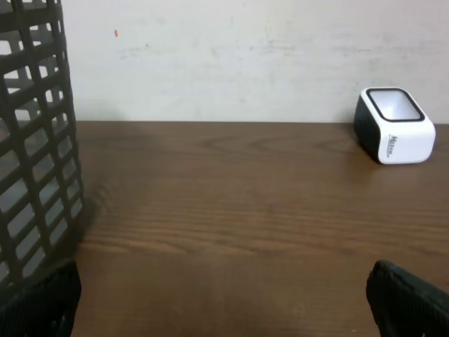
Relative to the end effector, the grey plastic basket at pixel (2, 199) falls on the left.
Looking down the gripper's axis, the fingertips are behind the grey plastic basket at pixel (2, 199) by 10 centimetres.
